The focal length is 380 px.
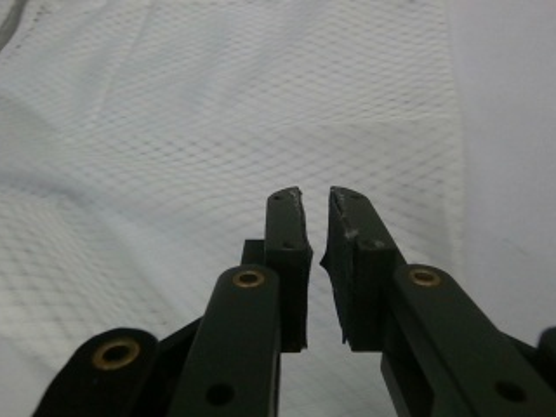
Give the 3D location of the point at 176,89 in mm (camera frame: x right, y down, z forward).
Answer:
(-62, -73, 235)

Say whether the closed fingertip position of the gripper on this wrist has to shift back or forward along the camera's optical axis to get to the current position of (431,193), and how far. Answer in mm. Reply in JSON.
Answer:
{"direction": "forward", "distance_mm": 52}

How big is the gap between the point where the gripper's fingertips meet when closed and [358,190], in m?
0.068

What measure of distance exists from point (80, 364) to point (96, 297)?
12.8cm

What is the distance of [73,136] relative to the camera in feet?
0.764

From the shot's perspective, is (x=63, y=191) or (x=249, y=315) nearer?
(x=249, y=315)

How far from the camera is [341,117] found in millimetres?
196

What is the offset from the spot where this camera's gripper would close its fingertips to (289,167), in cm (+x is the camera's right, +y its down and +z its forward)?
(-0.8, -2.9, 7.6)

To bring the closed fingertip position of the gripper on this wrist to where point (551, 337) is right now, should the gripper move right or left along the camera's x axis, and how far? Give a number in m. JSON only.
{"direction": "right", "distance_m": 0.028}

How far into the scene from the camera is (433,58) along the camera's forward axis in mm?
201

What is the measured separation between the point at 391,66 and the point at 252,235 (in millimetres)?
121

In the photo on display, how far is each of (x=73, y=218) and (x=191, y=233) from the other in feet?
0.227

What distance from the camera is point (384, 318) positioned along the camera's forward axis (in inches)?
2.86

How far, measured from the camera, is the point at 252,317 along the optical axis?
0.060 m

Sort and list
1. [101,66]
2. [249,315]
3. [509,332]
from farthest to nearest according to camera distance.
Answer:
[101,66] → [509,332] → [249,315]

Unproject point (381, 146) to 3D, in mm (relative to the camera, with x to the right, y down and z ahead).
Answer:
(50, -30, 182)

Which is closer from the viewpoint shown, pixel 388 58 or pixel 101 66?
pixel 388 58

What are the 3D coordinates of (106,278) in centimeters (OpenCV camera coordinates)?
(-7.9, 3.3, 17.8)

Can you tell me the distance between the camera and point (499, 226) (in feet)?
0.493

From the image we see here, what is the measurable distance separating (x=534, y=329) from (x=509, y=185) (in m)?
0.061

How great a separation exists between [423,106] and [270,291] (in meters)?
0.156

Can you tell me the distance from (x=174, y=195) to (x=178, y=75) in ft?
0.299

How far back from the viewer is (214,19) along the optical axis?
0.853 feet

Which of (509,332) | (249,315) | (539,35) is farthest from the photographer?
(539,35)

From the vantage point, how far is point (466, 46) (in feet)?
0.656

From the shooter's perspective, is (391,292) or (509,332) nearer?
(391,292)

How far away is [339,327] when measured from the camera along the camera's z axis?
14.6 cm
